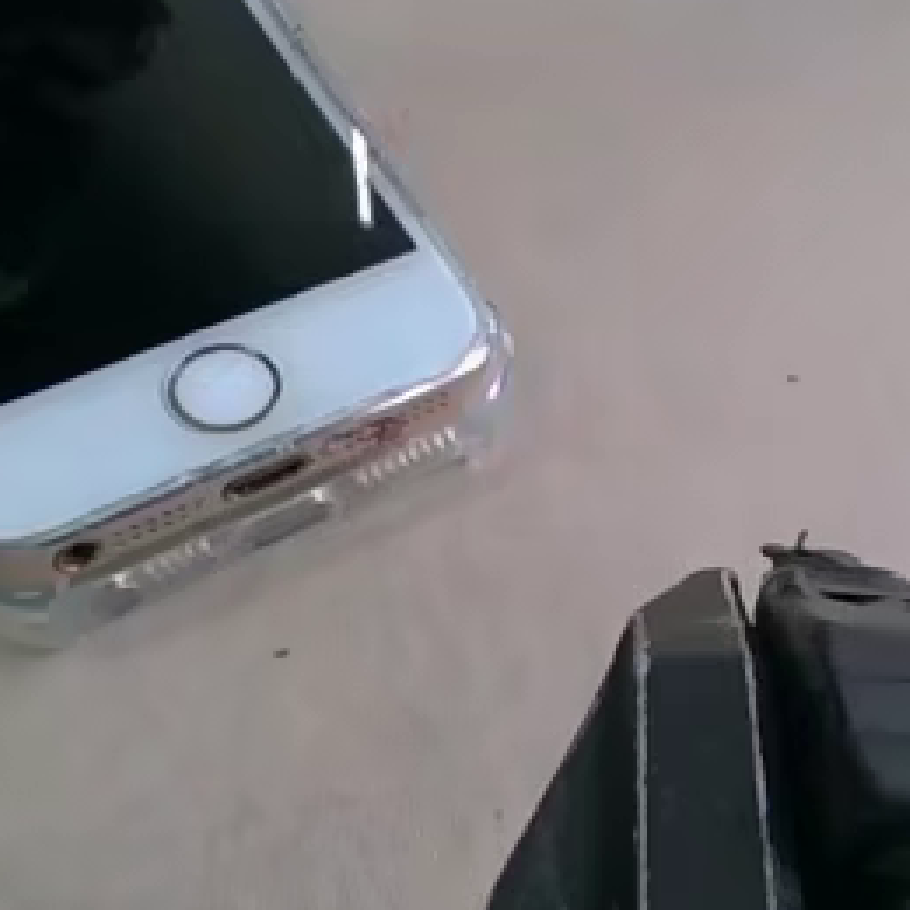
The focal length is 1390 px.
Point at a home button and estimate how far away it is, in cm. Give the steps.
Pixel: (225, 386)
Endpoints: (169, 386), (278, 386)
Size in pixels = 278 − 169 = 109 px
True size ≈ 1.1 cm
Depth = focal length × true size ÷ size in pixels = 1390 × 1.1 ÷ 109 = 14.0 cm
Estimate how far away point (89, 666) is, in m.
0.136
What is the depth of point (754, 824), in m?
0.066
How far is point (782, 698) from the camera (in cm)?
7.6
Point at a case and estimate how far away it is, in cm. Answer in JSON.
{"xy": [372, 463], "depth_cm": 14.9}
